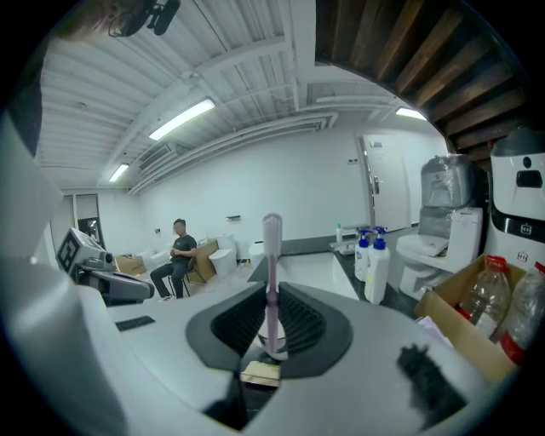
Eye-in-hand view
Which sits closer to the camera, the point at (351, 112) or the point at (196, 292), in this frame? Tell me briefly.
The point at (196, 292), I think.

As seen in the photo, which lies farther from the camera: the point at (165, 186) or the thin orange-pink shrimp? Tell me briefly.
I can't answer that: there isn't a thin orange-pink shrimp in the photo.

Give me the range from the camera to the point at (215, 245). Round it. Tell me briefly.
I'd say 8 feet.

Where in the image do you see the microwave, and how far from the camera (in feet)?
I'd need a view that shows the microwave, and this one doesn't.

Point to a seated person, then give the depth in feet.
(176, 255), 6 feet

